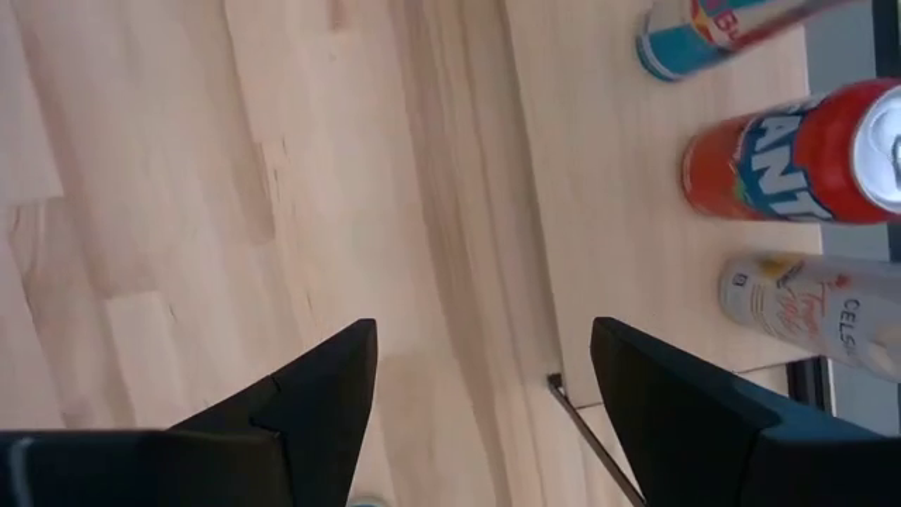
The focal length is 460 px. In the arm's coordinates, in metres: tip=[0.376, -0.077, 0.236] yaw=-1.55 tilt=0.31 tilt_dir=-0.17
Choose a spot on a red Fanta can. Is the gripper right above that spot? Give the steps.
Red Fanta can: at (798, 161)
Where the gripper would land: (442, 261)
Offset right in the image ≈ 0.157 m
Offset up in the image ≈ 0.056 m
Image right, in the arm's axes = (cos(yaw), sin(yaw)) = (cos(-1.55), sin(-1.55)) = (0.021, -1.000)
Image up, in the arm's axes = (-sin(yaw), cos(yaw)) = (1.000, 0.021)
Move = offset right × image right + offset up × image up = 0.157 × (0.021, -1.000) + 0.056 × (1.000, 0.021) = (0.059, -0.156) m
Goal = tip + move = (0.376, -0.077) + (0.059, -0.156) = (0.435, -0.233) m
Length of the move = √(0.059² + (-0.156)²) = 0.167 m
Lined up (within 0.02 m)? 0.167 ≥ 0.02, so no
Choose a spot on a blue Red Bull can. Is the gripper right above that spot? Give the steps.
Blue Red Bull can: at (696, 33)
Where the gripper would land: (442, 261)
Offset right in the image ≈ 0.132 m
Offset up in the image ≈ 0.130 m
Image right, in the arm's axes = (cos(yaw), sin(yaw)) = (cos(-1.55), sin(-1.55)) = (0.021, -1.000)
Image up, in the arm's axes = (-sin(yaw), cos(yaw)) = (1.000, 0.021)
Move = offset right × image right + offset up × image up = 0.132 × (0.021, -1.000) + 0.130 × (1.000, 0.021) = (0.133, -0.129) m
Goal = tip + move = (0.376, -0.077) + (0.133, -0.129) = (0.509, -0.206) m
Length of the move = √(0.133² + (-0.129)²) = 0.185 m
Lined up (within 0.02 m)? 0.185 ≥ 0.02, so no
